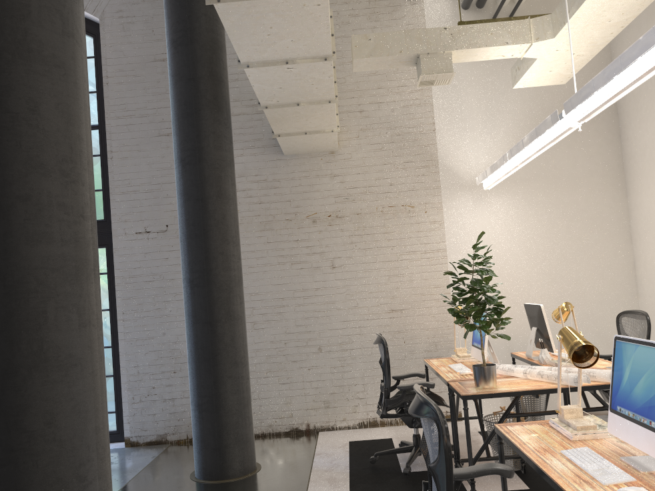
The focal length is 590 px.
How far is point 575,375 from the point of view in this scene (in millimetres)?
3791

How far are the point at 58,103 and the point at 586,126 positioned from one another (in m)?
5.78

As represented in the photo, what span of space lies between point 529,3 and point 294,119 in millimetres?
3259

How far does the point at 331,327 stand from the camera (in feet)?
20.8

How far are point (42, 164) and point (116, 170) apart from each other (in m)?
4.77

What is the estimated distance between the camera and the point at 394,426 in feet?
20.4

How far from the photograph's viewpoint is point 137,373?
638 centimetres

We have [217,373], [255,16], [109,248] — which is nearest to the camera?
[255,16]

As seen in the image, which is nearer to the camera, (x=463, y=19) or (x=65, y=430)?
(x=65, y=430)

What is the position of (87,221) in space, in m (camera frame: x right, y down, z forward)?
(-0.87, -0.09, 2.16)

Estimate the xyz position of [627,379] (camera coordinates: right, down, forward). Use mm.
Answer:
(1218, 545, 2378)

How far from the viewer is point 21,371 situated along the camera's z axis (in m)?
1.91

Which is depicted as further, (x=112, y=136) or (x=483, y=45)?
(x=112, y=136)

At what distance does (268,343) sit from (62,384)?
4.43 meters

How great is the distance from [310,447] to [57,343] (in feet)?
13.4

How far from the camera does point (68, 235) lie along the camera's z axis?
6.76 feet

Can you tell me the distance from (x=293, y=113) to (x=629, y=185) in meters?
3.76

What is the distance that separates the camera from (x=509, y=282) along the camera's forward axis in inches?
249

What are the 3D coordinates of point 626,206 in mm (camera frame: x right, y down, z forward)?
(3214, -419, 6336)

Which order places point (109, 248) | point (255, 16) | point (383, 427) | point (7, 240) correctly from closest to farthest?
point (7, 240)
point (255, 16)
point (383, 427)
point (109, 248)

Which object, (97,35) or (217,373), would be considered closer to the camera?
(217,373)

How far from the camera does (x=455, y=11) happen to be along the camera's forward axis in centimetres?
656

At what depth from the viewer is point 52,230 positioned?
79.3 inches
